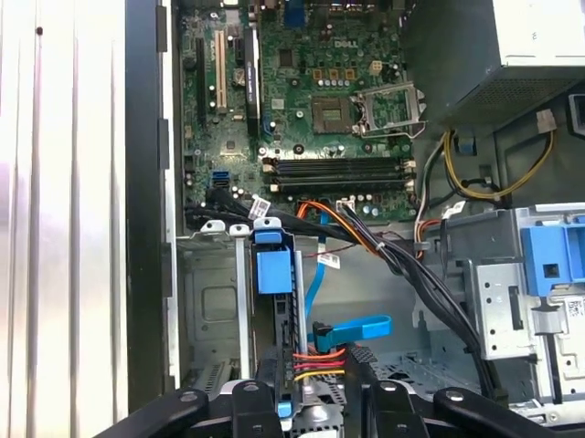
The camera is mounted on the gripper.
Q: depth of the spot at column 537, row 127
Answer in a sentence.
A: Along the camera's viewing axis, the spot at column 537, row 127 is 13.9 inches out.
Q: Tell me which of the spot at column 430, row 66 and the spot at column 285, row 346 sits nearer to the lens. Answer in a sentence.
A: For the spot at column 430, row 66 versus the spot at column 285, row 346, closer to the camera is the spot at column 285, row 346.
Q: Looking from the camera, how much further away is the spot at column 350, row 217 than the spot at column 515, row 348? Answer in a sentence.
A: The front-to-back separation from the spot at column 515, row 348 back to the spot at column 350, row 217 is 4.2 inches.
